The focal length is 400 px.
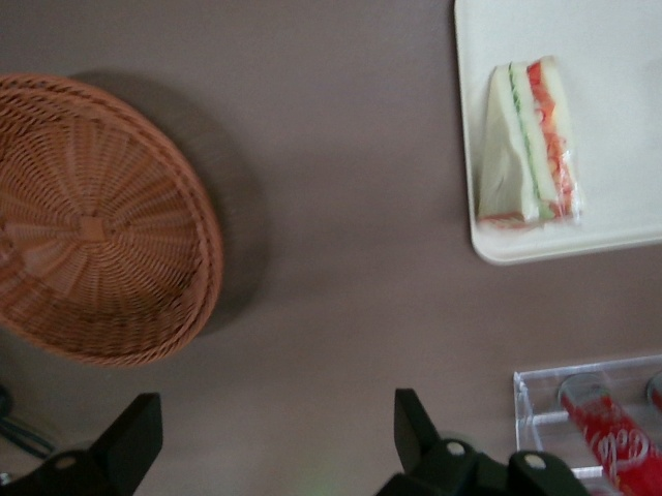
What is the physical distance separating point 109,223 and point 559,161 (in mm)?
414

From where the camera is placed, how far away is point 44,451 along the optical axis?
576mm

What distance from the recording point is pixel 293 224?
41.7cm

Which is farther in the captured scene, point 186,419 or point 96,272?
point 186,419

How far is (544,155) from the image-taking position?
0.987ft

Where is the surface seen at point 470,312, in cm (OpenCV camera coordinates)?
(15.0, 6.6, 44.2)

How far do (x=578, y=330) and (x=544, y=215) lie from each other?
0.742 ft

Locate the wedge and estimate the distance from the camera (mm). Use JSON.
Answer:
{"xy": [531, 146], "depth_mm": 307}

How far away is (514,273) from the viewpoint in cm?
42.0

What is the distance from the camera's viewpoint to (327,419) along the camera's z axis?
1.695 ft

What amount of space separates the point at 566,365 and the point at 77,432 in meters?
0.65

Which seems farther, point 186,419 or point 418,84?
point 186,419

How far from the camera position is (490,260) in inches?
16.18

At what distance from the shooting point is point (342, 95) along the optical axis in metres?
0.36

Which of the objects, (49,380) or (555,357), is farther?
(49,380)

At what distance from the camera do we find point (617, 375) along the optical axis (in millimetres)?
458

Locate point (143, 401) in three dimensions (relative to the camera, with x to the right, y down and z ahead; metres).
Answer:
(-0.070, 0.054, 0.146)

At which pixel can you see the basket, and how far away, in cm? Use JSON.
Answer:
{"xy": [93, 223], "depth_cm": 40.9}

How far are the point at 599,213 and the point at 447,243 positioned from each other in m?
0.15
